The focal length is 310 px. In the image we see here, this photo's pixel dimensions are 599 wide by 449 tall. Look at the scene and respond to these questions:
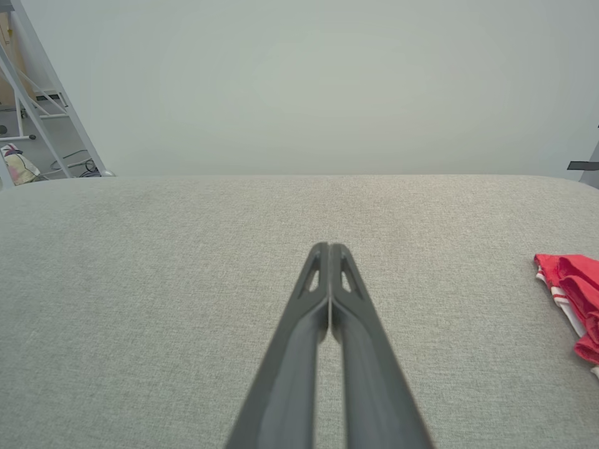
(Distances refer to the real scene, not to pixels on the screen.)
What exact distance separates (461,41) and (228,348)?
1.947 ft

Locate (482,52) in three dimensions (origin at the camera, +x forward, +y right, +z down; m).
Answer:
(0.505, 0.319, -0.303)

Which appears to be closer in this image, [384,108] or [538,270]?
[538,270]

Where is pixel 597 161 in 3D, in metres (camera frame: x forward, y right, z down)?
(0.577, 0.618, -0.130)

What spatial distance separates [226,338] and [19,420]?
167 mm

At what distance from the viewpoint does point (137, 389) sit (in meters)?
0.241

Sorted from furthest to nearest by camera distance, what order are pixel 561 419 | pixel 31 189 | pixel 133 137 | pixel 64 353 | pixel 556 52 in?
pixel 133 137, pixel 31 189, pixel 556 52, pixel 64 353, pixel 561 419

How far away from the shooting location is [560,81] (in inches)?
19.86

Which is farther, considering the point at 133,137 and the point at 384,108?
the point at 133,137

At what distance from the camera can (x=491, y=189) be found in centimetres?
41.5

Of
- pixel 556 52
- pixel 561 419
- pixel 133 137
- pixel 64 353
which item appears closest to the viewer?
pixel 561 419

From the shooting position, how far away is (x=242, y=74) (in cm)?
62.2

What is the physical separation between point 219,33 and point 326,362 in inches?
23.97

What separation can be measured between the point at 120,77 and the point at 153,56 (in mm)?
107

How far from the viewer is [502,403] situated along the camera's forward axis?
7.90 inches

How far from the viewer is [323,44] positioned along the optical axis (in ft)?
1.822

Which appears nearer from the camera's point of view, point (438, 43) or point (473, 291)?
point (473, 291)

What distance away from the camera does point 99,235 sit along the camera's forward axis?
40.0cm

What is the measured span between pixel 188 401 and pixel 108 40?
72.7 centimetres

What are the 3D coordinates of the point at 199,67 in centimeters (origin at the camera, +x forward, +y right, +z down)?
(63.2, -20.3, -32.3)

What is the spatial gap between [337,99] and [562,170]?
50.2 cm

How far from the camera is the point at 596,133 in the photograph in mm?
543

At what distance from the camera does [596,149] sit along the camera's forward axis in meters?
0.562
